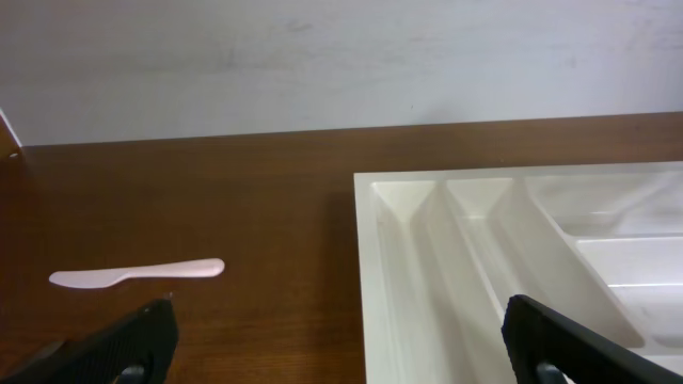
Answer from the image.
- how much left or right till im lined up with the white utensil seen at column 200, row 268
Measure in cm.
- Just about 14.1cm left.
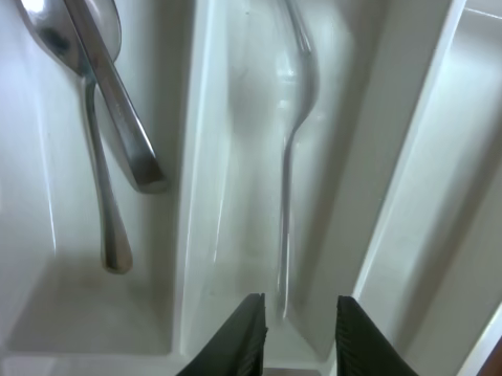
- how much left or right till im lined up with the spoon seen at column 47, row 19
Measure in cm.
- Just about 12.2cm left.
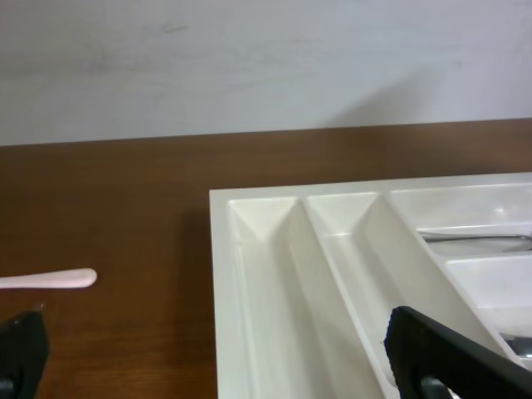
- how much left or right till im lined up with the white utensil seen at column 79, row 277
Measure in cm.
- Just about 13.3cm left.
